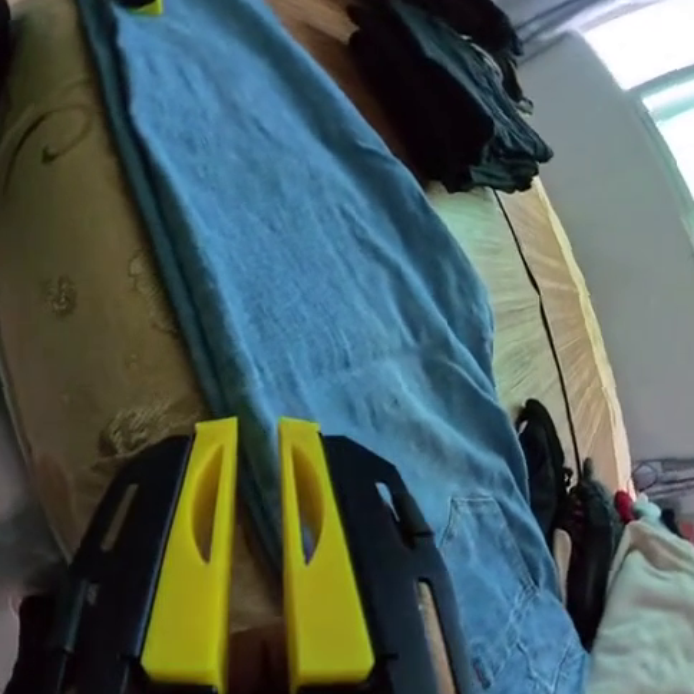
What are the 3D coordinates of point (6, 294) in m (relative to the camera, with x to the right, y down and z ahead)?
(-0.273, -0.061, 0.258)

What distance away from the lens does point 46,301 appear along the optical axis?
0.752ft

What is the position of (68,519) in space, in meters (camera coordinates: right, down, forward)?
(-0.203, 0.118, 0.225)

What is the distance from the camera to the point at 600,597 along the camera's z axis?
572 mm

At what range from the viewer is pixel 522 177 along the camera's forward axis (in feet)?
2.67

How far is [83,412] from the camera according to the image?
21.5 cm

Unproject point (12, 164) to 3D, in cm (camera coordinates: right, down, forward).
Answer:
(-25.8, -17.2, 24.7)

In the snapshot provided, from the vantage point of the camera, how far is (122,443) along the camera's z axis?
0.21 metres

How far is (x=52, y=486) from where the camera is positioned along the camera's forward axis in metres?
0.23

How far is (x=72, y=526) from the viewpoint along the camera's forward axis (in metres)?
0.22

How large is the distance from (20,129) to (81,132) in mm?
80

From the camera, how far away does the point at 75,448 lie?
0.718 ft

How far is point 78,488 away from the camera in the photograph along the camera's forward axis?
0.720 feet
